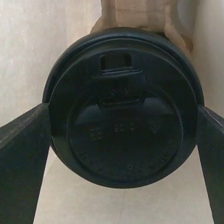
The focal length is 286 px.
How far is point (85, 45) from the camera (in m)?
0.14
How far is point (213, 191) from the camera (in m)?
0.12
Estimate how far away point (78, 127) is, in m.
0.14
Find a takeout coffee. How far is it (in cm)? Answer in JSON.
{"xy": [122, 119], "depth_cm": 14.4}
